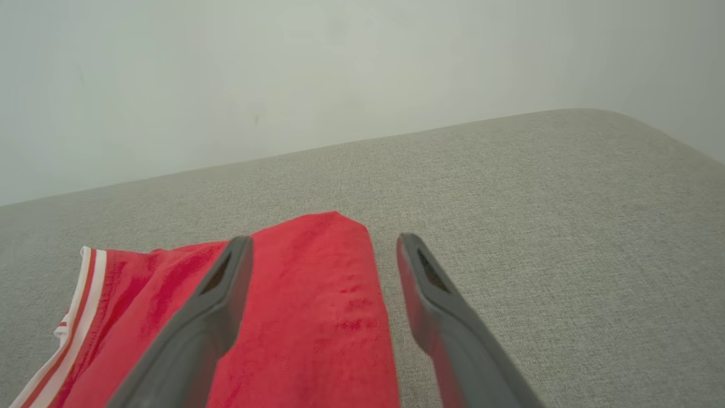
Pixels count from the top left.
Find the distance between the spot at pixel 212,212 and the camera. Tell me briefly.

Along the camera's viewing axis, the spot at pixel 212,212 is 35 cm out.

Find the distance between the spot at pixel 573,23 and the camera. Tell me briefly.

Along the camera's viewing axis, the spot at pixel 573,23 is 60 cm out.

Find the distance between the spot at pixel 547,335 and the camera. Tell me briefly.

Along the camera's viewing axis, the spot at pixel 547,335 is 20 cm out.

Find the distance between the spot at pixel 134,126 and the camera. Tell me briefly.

Along the camera's viewing axis, the spot at pixel 134,126 is 62 cm out.

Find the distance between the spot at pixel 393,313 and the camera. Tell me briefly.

Along the camera's viewing axis, the spot at pixel 393,313 is 22 cm out.

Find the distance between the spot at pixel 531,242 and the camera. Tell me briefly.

Along the camera's viewing axis, the spot at pixel 531,242 is 26 cm out.

